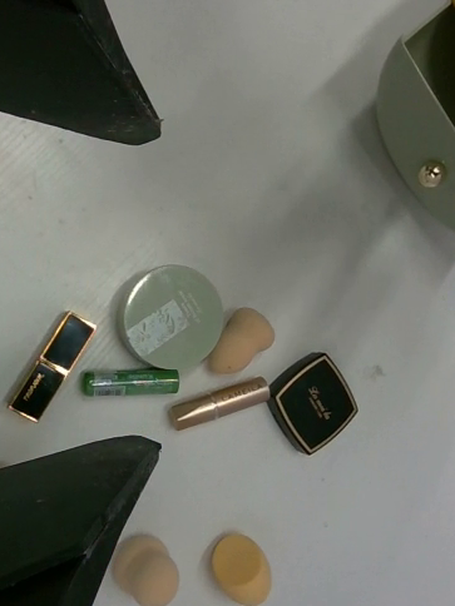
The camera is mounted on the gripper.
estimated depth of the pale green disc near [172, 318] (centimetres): 35
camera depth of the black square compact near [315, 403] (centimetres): 41
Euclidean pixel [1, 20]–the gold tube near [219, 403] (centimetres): 32
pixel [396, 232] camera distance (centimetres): 48
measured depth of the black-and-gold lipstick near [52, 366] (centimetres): 33
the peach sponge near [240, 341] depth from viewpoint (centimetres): 37
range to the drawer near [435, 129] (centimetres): 40
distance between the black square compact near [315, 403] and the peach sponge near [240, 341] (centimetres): 9
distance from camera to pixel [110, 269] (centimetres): 36
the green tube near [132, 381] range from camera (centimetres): 35
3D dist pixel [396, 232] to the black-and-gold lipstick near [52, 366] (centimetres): 34
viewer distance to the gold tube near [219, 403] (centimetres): 38
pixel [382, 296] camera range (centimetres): 47
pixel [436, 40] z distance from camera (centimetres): 44
